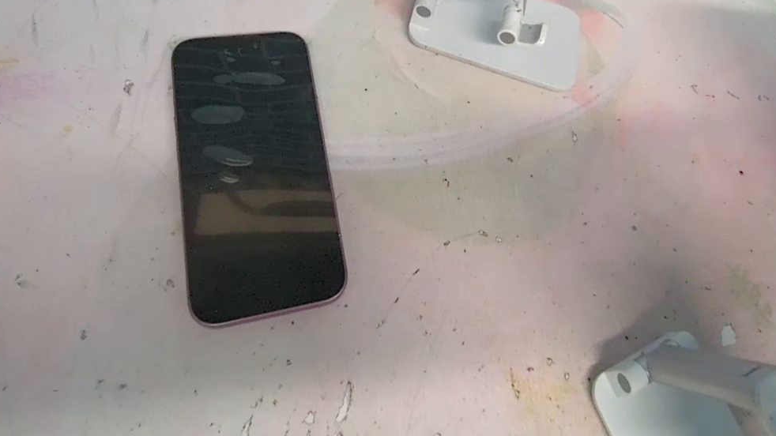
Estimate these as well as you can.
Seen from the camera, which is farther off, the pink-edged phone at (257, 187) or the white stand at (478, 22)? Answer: the white stand
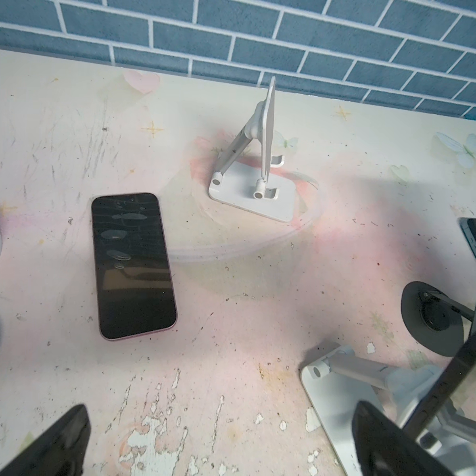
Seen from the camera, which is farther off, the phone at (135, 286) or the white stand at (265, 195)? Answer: the white stand
